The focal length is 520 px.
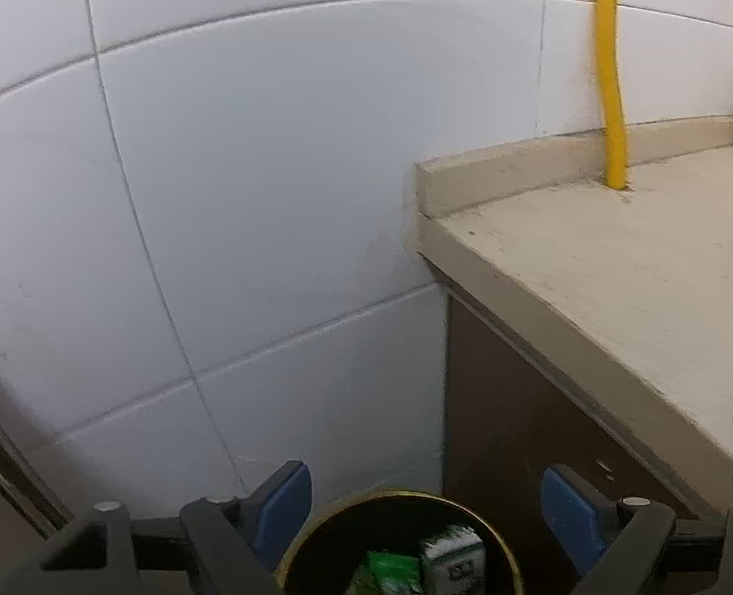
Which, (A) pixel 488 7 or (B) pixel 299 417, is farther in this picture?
(B) pixel 299 417

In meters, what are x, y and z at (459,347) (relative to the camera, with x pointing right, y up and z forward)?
(0.085, -0.046, 0.466)

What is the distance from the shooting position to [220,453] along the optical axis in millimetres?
430

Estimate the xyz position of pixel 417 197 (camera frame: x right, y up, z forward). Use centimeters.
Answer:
(3.8, 7.8, 39.6)

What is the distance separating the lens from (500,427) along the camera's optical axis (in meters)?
0.443

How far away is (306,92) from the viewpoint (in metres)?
0.313

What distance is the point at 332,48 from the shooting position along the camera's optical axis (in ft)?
1.001

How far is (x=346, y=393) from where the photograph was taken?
468 millimetres

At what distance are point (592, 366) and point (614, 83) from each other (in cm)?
27.3

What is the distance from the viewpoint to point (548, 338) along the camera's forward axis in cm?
30.6

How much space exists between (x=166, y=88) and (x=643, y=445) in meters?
0.347

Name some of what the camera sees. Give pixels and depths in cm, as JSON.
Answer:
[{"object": "green wrapper", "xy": [391, 582], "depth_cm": 49.3}, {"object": "round black bin", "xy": [346, 531], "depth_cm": 51.0}]

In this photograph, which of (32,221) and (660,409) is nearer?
(660,409)

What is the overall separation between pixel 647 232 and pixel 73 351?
17.27 inches

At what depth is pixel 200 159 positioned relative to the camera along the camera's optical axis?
0.304 m

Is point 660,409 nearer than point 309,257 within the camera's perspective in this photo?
Yes

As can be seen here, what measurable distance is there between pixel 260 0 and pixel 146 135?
104 mm

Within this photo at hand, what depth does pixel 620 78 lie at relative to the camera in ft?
1.391
